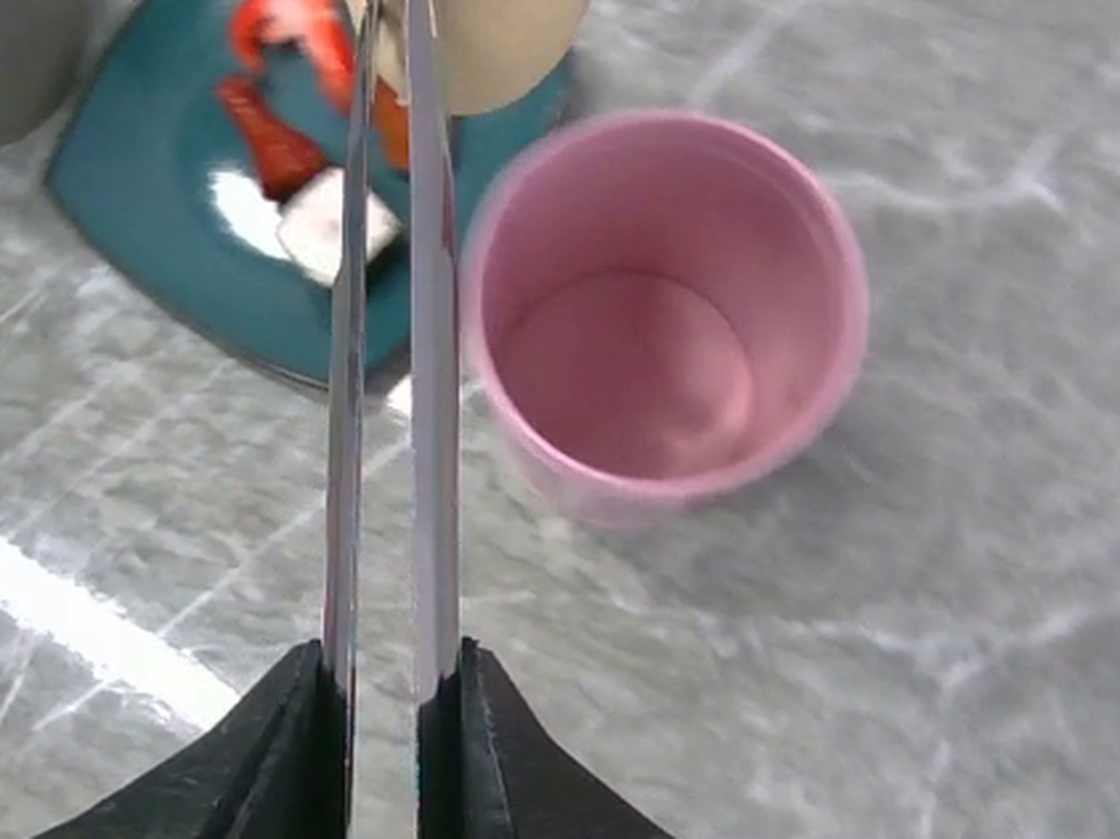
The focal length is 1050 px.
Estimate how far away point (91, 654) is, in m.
0.457
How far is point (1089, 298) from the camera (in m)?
0.413
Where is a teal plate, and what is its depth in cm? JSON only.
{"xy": [152, 173], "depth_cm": 44.4}
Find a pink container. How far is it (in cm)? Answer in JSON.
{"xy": [664, 290], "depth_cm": 42.7}
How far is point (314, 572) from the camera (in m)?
0.447
